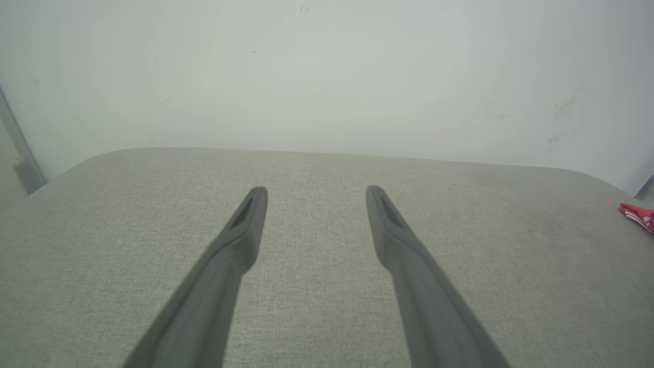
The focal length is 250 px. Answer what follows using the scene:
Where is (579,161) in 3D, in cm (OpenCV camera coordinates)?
(81.3, -3.8, 76.2)

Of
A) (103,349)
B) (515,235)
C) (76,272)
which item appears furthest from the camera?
(515,235)

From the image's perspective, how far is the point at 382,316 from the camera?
21.5cm

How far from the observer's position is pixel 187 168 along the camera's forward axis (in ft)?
1.320

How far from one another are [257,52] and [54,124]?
0.564 meters

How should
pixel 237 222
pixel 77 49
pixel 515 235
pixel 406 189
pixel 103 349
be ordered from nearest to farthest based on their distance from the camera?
pixel 237 222 → pixel 103 349 → pixel 515 235 → pixel 406 189 → pixel 77 49

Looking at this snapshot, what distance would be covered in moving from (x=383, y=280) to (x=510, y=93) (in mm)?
662

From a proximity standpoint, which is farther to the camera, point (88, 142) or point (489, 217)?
point (88, 142)

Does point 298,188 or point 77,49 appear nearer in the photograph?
point 298,188

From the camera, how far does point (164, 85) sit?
57.9 centimetres

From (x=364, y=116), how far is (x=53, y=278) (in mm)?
605

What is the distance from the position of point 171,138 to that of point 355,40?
51.8cm

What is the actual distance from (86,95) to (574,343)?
3.099 ft

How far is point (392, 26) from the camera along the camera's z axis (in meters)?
0.548

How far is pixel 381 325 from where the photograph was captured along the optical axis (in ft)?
0.683

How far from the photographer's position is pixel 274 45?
0.552 m

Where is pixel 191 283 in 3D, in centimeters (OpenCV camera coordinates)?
(-3.4, 2.8, 6.3)

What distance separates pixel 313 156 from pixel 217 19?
0.354 metres

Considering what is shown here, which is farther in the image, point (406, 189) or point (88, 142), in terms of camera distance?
point (88, 142)

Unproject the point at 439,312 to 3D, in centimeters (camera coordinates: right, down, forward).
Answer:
(2.6, 3.2, 5.6)

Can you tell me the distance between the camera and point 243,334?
19.3cm

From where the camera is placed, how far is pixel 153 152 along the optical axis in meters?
0.460

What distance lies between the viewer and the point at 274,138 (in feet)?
2.160
